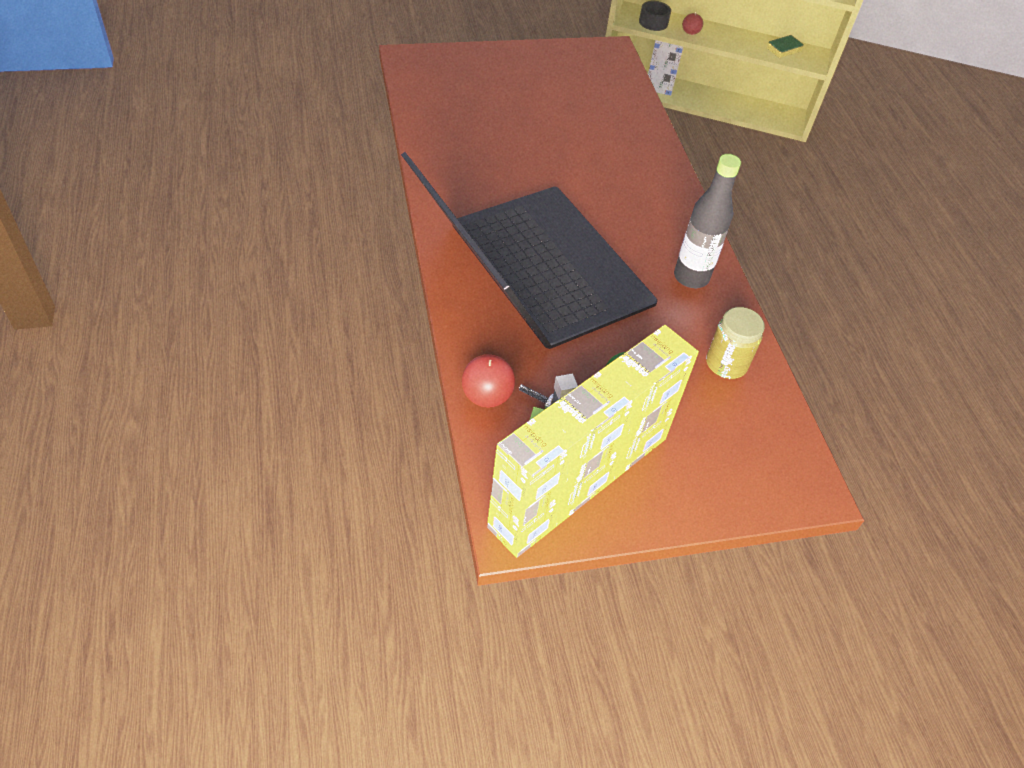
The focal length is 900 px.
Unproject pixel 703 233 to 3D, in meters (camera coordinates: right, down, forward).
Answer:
(0.290, -0.228, 1.369)

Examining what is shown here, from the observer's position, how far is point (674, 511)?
3.931 ft

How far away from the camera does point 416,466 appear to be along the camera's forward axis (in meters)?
2.078

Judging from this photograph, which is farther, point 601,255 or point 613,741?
point 613,741

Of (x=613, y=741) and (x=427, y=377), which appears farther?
(x=427, y=377)

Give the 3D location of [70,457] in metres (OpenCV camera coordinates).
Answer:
(-0.987, 0.164, 2.020)

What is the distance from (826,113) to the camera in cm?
307.4

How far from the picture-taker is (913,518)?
2.100 meters

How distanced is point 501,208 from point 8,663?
127.8 cm

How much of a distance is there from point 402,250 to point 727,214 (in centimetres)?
132.2

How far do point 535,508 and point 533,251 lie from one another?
1.762 ft

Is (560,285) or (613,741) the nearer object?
(560,285)

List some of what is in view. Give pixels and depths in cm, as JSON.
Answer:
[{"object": "laptop", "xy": [550, 264], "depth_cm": 144.7}, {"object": "bottle", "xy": [708, 227], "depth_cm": 135.7}]

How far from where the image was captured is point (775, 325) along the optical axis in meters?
2.444

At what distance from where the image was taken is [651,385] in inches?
42.40

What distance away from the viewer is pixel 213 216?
2.529 metres

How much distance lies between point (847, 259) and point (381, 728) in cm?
183.5

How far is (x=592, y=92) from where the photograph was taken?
1769mm
